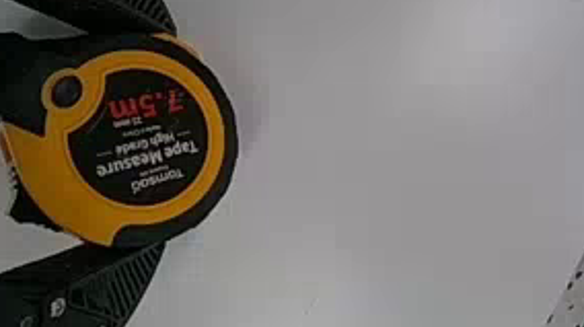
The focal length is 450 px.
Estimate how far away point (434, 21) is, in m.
0.247
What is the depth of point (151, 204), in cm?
15.2
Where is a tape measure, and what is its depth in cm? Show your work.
Position in the image: (105, 107)
Edge pixels: (99, 38), (99, 243)
Size in pixels = 243 − 38 = 205 px
True size ≈ 6.5 cm
Depth = focal length × true size ÷ size in pixels = 450 × 6.5 ÷ 205 = 14.3 cm
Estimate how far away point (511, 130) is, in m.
0.291
